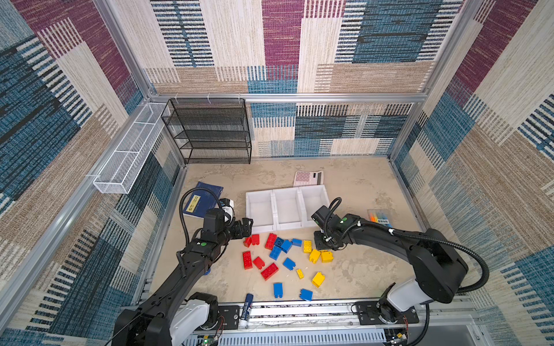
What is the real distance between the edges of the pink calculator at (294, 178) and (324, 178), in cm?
15.1
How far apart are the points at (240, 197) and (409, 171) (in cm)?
86.8
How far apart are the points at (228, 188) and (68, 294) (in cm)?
65.7
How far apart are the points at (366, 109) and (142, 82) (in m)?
0.98
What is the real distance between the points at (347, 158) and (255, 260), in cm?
75.6
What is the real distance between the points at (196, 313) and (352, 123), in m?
1.02
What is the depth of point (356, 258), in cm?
87.5
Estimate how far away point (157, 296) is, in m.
0.45
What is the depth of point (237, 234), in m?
0.76
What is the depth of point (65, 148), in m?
0.58
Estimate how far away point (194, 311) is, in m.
0.59
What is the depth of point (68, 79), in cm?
59.4
